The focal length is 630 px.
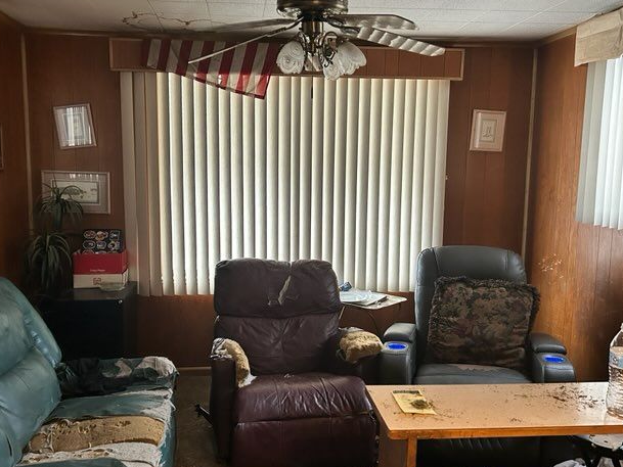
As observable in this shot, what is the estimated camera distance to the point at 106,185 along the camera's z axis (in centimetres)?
431

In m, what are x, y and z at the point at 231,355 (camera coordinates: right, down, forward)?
(-0.41, 0.62, 3.19)

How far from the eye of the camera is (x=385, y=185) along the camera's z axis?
4522 mm

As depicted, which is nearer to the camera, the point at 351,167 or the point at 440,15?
the point at 440,15

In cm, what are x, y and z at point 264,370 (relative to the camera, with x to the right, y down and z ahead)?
(-27, 78, 358)

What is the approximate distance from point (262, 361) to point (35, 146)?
2.14 metres

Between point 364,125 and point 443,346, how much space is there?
67.8 inches

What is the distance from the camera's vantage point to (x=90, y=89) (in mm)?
4223

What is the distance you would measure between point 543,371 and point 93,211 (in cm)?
303

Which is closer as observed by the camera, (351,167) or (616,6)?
(616,6)

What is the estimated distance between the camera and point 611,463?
2886mm

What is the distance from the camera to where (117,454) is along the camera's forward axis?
2.40m

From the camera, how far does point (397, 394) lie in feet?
8.61

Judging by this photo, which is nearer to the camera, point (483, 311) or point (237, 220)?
point (483, 311)

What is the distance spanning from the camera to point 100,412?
274 cm

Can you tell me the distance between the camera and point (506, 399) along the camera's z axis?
8.60 feet

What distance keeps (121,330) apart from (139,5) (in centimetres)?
190

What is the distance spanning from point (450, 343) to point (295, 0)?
2153 millimetres

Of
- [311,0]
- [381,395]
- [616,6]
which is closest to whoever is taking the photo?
[311,0]

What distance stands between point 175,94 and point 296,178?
1.00 metres

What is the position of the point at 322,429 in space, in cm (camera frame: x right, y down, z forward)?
(6, 96, 308)

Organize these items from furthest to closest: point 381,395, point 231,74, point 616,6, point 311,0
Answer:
point 231,74
point 616,6
point 381,395
point 311,0

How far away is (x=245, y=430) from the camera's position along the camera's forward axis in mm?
3028
